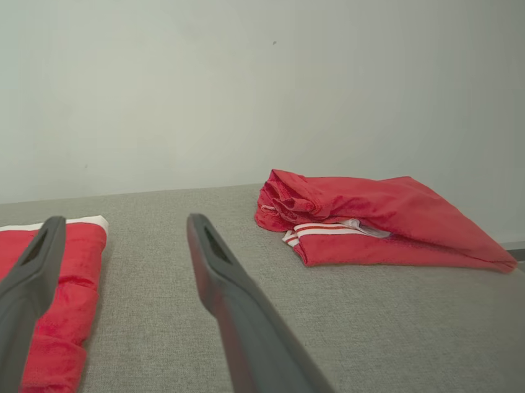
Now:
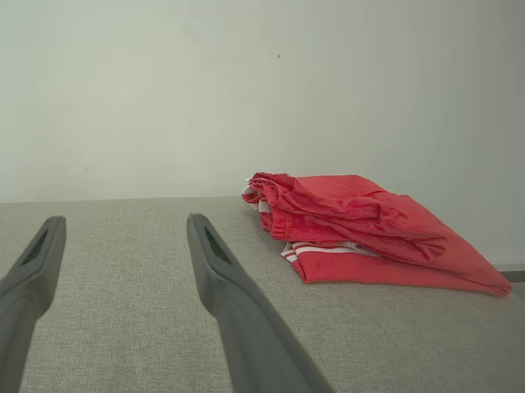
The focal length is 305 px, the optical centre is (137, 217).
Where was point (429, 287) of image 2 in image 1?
[432, 265]
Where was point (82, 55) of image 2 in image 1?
[77, 53]
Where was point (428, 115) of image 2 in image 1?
[429, 94]
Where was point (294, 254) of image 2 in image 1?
[296, 238]
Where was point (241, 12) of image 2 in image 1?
[234, 0]
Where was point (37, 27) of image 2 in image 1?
[31, 27]
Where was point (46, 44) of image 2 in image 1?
[41, 44]
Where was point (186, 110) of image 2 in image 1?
[183, 102]
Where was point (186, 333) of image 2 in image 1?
[189, 320]
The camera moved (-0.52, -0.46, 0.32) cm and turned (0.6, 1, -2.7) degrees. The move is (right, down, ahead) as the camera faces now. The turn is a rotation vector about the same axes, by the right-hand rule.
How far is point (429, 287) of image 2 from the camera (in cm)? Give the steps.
Match in image 1: (432, 265)
Lens distortion: too large to triangulate
Depth ≈ 27.8 cm
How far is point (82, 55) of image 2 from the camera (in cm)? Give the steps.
Match in image 1: (77, 53)
Lens distortion: small
With the camera's turn undone = (77, 53) rotated by (-0.6, -1, 2.7) degrees = (80, 54)
Parallax in x = 80 - 82 = -2 px, too small to triangulate
Depth ≈ 57.0 cm
